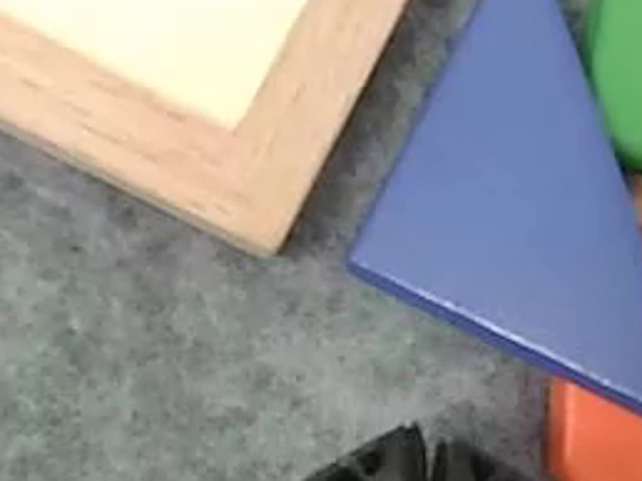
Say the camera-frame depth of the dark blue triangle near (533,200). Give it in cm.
From where the picture was taken, the dark blue triangle near (533,200) is about 13.1 centimetres away.
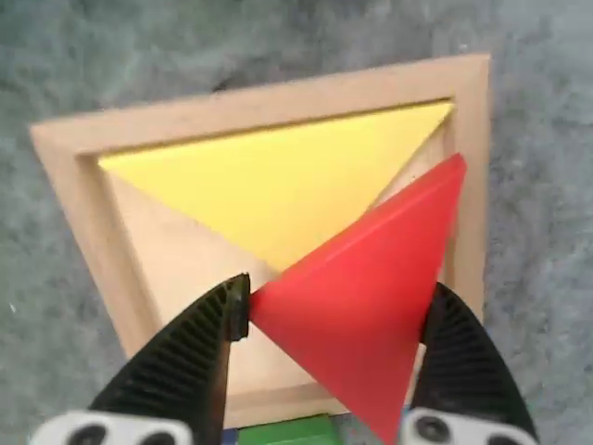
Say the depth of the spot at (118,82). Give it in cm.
From where the picture was taken, the spot at (118,82) is about 12.0 centimetres away.
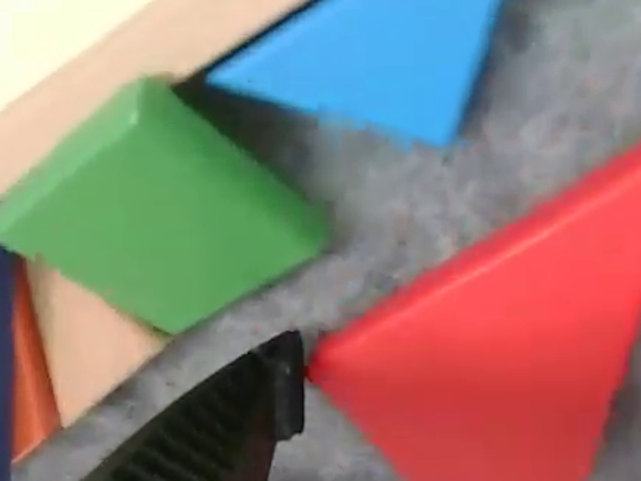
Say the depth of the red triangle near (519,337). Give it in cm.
From where the picture was taken, the red triangle near (519,337) is about 10.5 centimetres away.
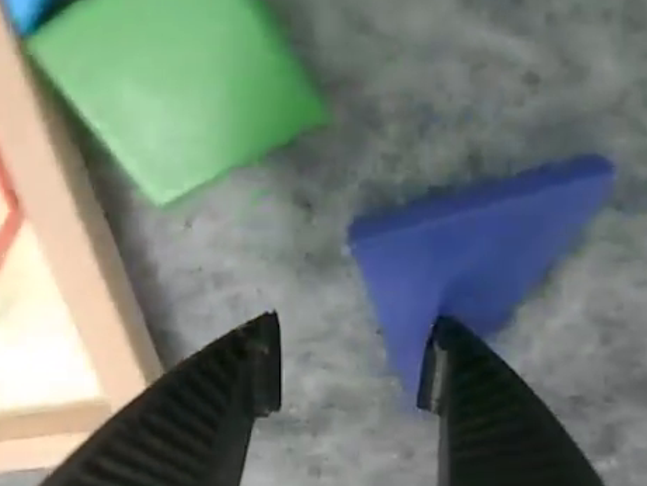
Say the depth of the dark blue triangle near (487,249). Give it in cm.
From where the picture was taken, the dark blue triangle near (487,249) is about 12.0 centimetres away.
